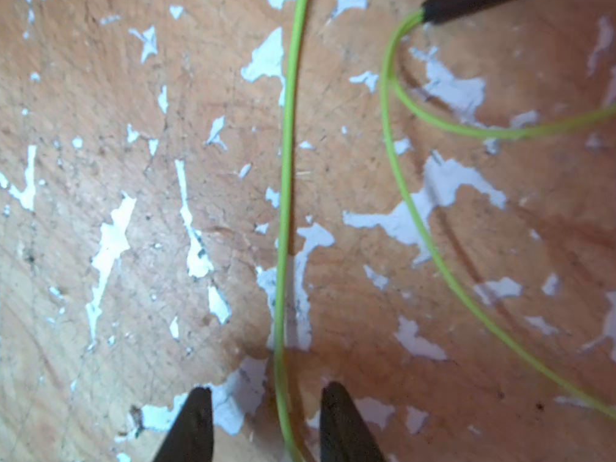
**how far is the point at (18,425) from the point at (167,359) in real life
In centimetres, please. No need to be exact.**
Just about 5 centimetres.

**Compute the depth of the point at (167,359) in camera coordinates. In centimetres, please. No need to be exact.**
The point at (167,359) sits about 11 centimetres away.

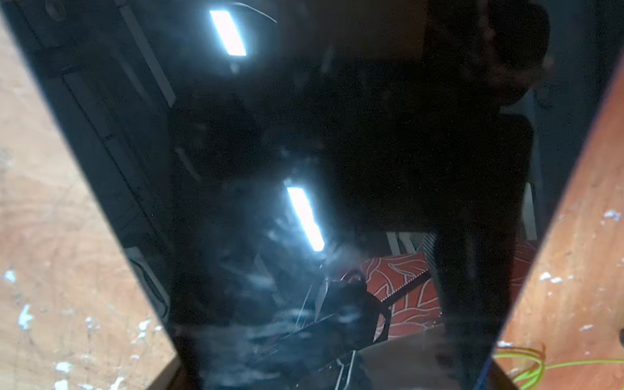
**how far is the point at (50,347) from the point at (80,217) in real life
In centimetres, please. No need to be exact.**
Just about 6 centimetres.

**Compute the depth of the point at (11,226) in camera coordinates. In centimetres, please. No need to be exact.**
The point at (11,226) sits about 8 centimetres away.

